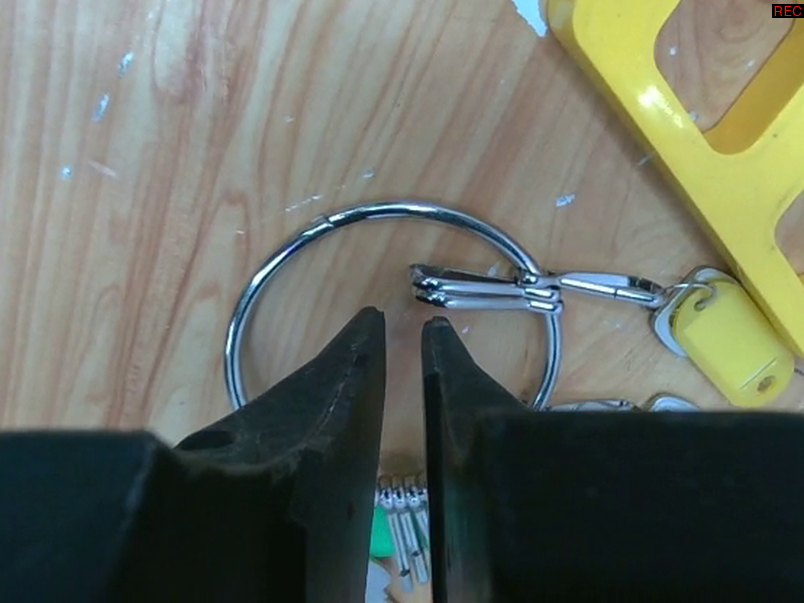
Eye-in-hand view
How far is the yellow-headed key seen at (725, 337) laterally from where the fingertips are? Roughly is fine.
Right by 87 millimeters.
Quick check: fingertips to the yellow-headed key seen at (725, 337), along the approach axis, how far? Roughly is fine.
About 9 millimeters.
